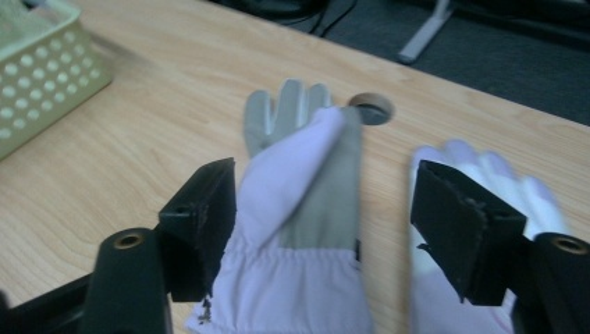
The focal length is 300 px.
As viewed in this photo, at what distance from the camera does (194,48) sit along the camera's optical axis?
0.40m

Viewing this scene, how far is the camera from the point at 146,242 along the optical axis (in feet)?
0.21

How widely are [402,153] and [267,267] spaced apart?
0.17 m

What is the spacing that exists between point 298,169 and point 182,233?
0.561ft

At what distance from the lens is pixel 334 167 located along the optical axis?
0.26 m

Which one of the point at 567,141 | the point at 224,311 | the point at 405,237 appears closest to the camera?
the point at 224,311

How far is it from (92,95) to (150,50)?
97mm

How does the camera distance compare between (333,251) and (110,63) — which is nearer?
(333,251)

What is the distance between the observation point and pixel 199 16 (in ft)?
1.46

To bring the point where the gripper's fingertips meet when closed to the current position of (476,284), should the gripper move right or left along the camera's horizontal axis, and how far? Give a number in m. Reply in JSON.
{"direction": "right", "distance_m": 0.033}

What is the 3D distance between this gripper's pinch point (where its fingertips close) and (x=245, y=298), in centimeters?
11.9

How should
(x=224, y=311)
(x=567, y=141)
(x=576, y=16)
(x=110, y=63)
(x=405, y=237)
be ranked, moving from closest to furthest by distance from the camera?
(x=224, y=311) → (x=405, y=237) → (x=567, y=141) → (x=110, y=63) → (x=576, y=16)

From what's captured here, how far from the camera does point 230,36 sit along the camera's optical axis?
0.41 m

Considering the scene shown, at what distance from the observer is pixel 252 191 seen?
0.23m

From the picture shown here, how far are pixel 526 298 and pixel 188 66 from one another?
1.298 feet

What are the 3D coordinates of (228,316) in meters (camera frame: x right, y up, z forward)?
(-0.041, -0.093, 0.187)

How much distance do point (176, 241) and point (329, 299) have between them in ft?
0.48

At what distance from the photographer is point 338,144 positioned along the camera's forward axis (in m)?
0.27

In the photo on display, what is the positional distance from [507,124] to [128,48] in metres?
0.47

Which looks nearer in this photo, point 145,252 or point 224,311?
point 145,252

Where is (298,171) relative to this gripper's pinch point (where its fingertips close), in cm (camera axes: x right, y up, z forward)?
(-0.6, 0.3, 12.3)

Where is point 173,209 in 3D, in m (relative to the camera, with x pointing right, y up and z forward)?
(-0.027, -0.010, 0.068)

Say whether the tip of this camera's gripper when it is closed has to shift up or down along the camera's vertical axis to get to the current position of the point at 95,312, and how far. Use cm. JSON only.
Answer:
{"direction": "down", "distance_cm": 1.6}

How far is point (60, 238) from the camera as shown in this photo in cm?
25.4

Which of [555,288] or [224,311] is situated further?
[224,311]

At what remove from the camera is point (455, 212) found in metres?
0.08

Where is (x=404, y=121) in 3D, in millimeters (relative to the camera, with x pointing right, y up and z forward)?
(113, 46, 312)
